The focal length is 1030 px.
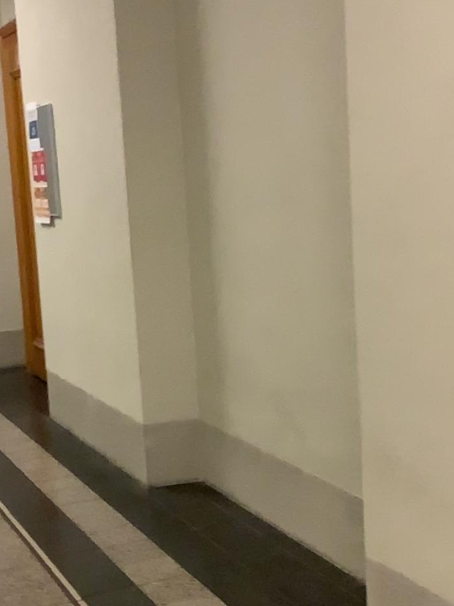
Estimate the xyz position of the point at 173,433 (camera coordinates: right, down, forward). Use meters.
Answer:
(-0.24, 0.59, 4.67)

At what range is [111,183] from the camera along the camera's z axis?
4745 millimetres

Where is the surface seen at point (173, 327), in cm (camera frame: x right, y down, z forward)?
(-24, 11, 462)

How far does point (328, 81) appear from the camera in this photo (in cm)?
348

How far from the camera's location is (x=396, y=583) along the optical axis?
114 inches

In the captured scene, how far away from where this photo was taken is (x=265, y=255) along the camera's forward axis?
157 inches

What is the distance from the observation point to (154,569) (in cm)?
374

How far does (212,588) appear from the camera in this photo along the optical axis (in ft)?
11.6

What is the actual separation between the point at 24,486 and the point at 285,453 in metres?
1.44

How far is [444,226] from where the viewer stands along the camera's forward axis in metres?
2.54

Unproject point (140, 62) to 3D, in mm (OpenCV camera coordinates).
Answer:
(-381, -1057, 4519)

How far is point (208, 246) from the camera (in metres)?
4.48

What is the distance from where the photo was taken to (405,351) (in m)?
2.75
